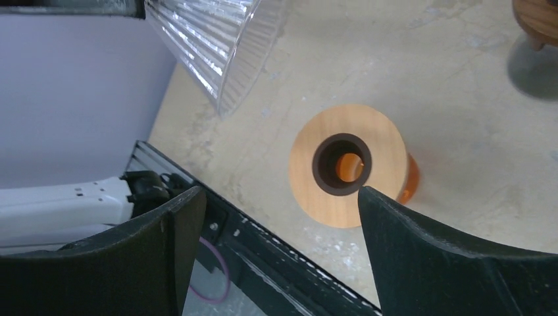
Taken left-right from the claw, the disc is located 68 millimetres to the right.
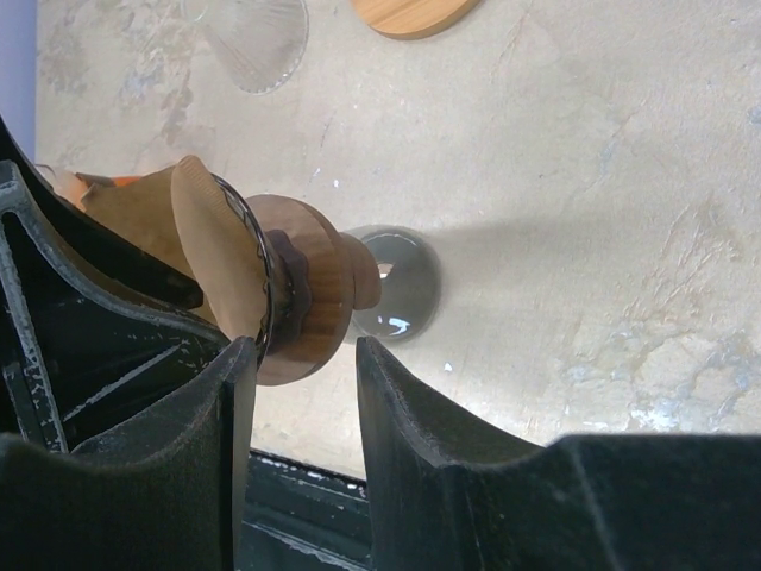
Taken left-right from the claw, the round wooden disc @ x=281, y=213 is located 13 millimetres to the left.
